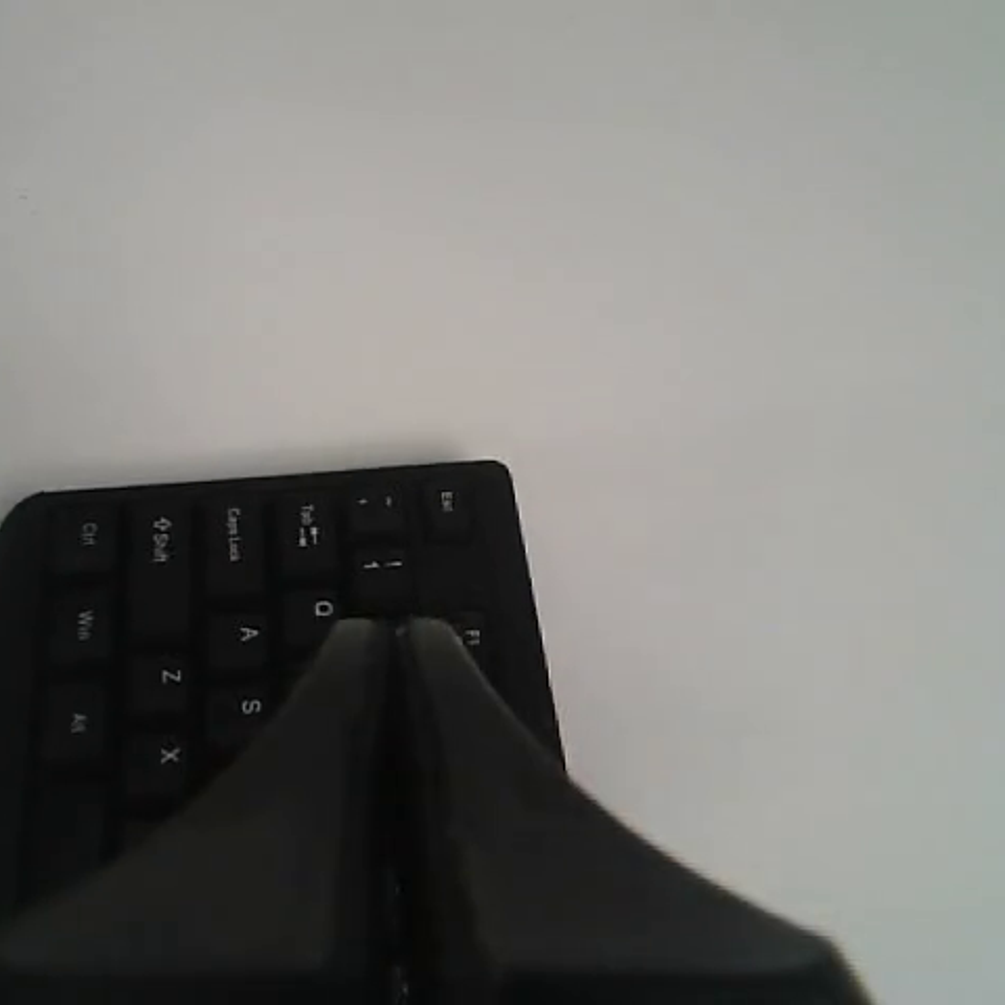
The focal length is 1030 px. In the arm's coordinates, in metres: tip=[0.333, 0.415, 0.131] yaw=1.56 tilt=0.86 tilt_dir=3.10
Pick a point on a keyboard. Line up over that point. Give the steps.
Keyboard: at (193, 631)
Where the gripper would land: (348, 892)
Error right in the image ≈ -0.041 m
Error up in the image ≈ 0.058 m
Image right, in the arm's axes = (cos(yaw), sin(yaw)) = (cos(1.56), sin(1.56)) = (0.011, 1.000)
Image up, in the arm's axes = (-sin(yaw), cos(yaw)) = (-1.000, 0.011)
Move = error right × image right + error up × image up = -0.041 × (0.011, 1.000) + 0.058 × (-1.000, 0.011) = (-0.058, -0.040) m
Target = tip + move = (0.333, 0.415) + (-0.058, -0.040) = (0.275, 0.375) m
Length of the move = √((-0.058)² + (-0.040)²) = 0.070 m
Lined up to begin with (within 0.02 m)? 0.070 ≥ 0.02, so no
